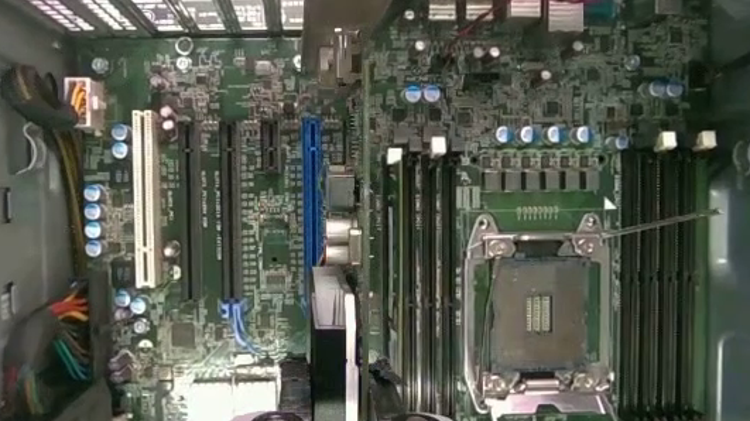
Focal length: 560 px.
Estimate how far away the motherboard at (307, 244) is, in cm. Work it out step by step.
Real size ≈ 31.4 cm
Opposite edges: (88, 244), (704, 244)
Apparent size = 704 - 88 = 616 px
Depth = focal length · real size / apparent size = 560 · 31.4 / 616 = 28.5 cm
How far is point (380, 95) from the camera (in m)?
0.281
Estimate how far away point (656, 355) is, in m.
0.287
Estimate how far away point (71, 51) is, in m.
0.274
